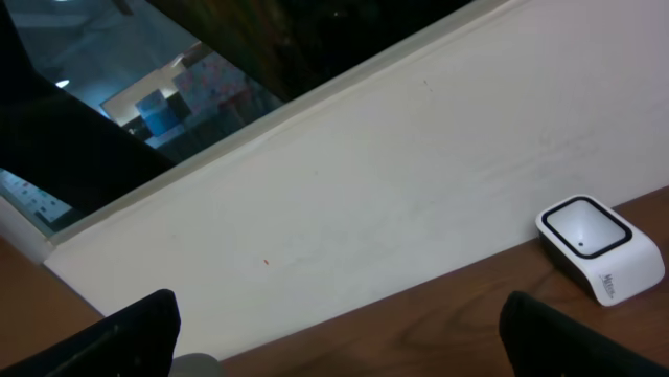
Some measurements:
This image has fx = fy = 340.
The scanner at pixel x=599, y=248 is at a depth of 41.7 cm.
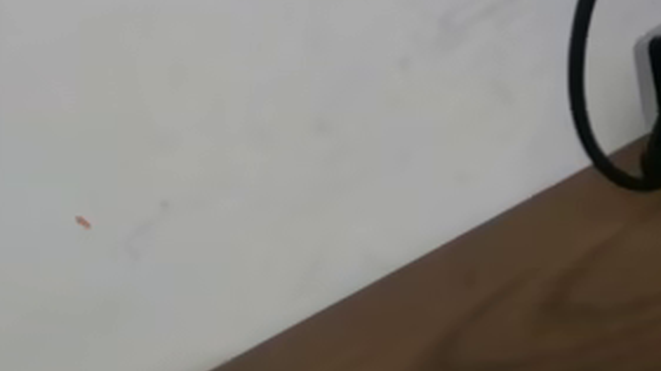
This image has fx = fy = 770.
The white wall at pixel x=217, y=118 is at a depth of 48.8 cm.
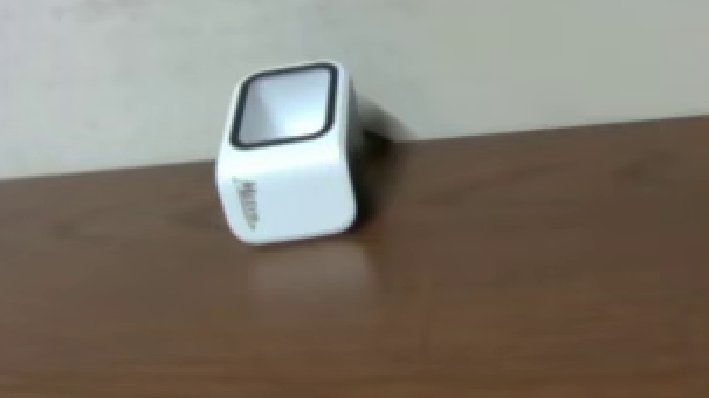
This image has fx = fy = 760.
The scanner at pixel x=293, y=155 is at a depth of 51.3 cm.
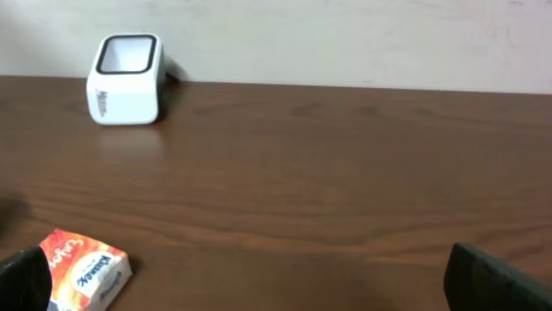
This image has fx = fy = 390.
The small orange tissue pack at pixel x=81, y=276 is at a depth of 26.1 cm.
